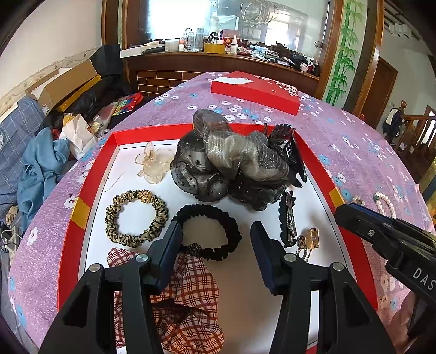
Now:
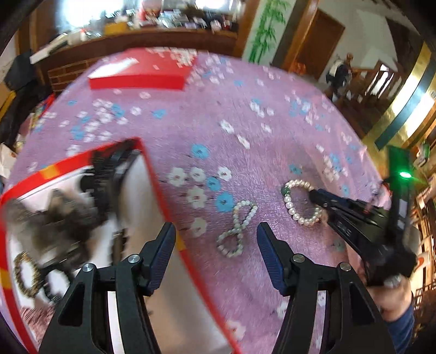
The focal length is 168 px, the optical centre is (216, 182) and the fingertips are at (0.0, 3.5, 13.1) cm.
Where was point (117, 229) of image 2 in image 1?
[285, 191]
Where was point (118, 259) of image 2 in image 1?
[290, 211]
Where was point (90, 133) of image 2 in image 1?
[232, 121]
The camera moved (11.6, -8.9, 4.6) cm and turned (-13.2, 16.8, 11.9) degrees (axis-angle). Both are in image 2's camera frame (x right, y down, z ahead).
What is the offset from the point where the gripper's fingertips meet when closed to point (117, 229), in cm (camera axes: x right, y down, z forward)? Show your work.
In image 1: (285, 191)
Lens distortion: too large to triangulate
Depth by eye ≈ 14.3 cm
Right of the camera ≈ -10.0 cm
Down from the camera ≈ 4.8 cm
Offset = (right, down, depth) - fingertips = (-10.0, 4.8, 14.3) - (0.0, 3.5, 13.1) = (-10.0, 1.3, 1.2) cm
Between the fingers? no
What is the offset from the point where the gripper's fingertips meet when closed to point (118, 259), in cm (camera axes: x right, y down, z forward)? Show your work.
In image 1: (290, 211)
Lens distortion: too large to triangulate
Depth by eye ≈ 12.4 cm
Right of the camera ≈ -9.1 cm
Down from the camera ≈ 7.2 cm
Offset = (right, down, depth) - fingertips = (-9.1, 7.2, 12.4) - (0.0, 3.5, 13.1) = (-9.1, 3.7, -0.7) cm
Between the fingers? no
